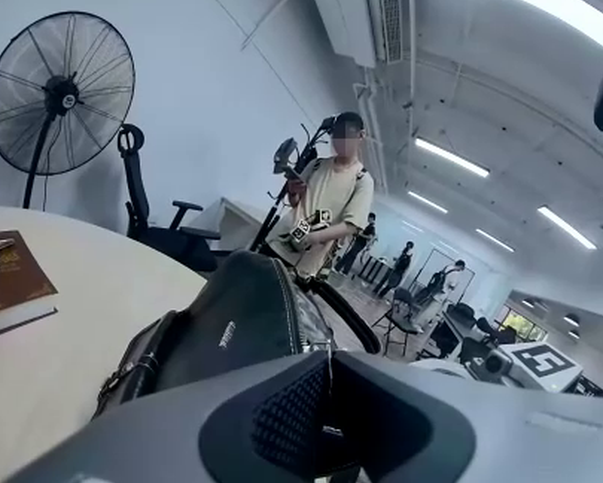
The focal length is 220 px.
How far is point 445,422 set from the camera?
0.05 metres

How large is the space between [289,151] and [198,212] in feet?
3.92

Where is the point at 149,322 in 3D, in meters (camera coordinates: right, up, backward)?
(-0.331, -0.173, -0.430)

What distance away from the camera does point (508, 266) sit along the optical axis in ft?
13.39

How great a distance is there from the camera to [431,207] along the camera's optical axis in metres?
4.82

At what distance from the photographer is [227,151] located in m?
2.10

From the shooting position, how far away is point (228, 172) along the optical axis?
7.449ft

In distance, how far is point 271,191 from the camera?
303.4 centimetres

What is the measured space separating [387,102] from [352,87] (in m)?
0.62

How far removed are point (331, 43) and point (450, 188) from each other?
419.7 centimetres

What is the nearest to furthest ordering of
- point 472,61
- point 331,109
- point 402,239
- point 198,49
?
point 198,49 < point 472,61 < point 331,109 < point 402,239

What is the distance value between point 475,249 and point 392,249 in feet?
6.89

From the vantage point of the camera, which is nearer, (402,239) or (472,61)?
(472,61)

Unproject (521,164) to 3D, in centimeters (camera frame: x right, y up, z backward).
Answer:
(365.4, 132.2, -262.7)

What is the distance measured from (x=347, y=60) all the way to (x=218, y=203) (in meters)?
2.60

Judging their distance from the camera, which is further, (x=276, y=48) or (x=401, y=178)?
(x=401, y=178)

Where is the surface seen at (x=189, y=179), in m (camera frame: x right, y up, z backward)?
(-1.028, 0.561, -1.941)

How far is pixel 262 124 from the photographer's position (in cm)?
225.9

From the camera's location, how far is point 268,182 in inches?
113.33

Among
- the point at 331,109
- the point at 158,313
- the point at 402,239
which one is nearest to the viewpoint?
the point at 158,313

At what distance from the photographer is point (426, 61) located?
76.95 inches

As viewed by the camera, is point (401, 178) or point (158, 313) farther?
point (401, 178)

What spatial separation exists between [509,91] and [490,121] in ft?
3.41
